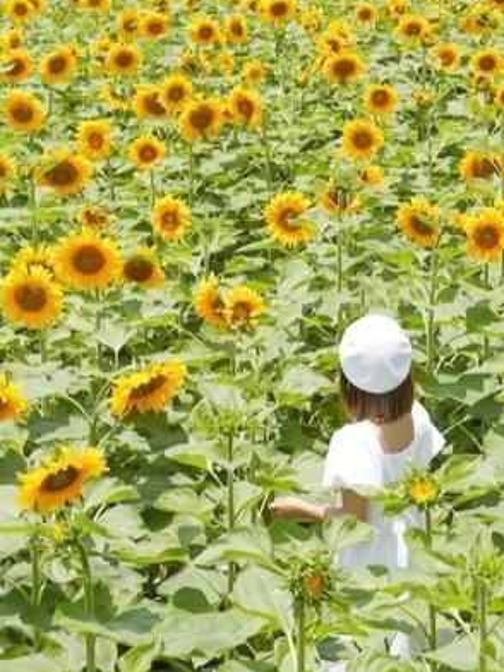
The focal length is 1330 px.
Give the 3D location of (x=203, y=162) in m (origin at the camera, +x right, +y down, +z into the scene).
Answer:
(-0.29, -1.03, 7.89)

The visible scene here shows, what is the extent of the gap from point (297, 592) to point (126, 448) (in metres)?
2.11

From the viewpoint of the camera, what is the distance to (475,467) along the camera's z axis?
3.08 m

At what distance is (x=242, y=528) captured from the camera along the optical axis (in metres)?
3.49

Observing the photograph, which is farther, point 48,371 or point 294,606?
point 48,371

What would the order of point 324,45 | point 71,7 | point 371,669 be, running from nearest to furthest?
1. point 371,669
2. point 324,45
3. point 71,7

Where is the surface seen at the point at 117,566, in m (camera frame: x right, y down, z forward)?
(-0.34, 0.58, 3.40)

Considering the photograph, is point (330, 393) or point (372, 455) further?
point (330, 393)

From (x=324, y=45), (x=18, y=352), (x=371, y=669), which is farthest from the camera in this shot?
(x=324, y=45)

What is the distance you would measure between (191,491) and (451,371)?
1600mm

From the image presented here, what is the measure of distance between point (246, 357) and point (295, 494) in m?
1.17

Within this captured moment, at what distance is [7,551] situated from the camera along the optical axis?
340 centimetres

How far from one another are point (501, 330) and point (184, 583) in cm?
180

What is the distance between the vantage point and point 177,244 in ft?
19.6

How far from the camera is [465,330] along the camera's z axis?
505 cm

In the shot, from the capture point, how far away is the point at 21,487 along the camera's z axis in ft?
10.5

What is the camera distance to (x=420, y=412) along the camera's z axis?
402 centimetres

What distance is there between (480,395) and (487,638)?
91.5 inches

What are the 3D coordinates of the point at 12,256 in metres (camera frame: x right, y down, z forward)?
(-1.05, -0.35, 5.97)

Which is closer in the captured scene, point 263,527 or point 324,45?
point 263,527

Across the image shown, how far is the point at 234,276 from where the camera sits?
6176 mm

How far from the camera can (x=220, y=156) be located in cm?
779

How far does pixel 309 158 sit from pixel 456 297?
8.82 feet
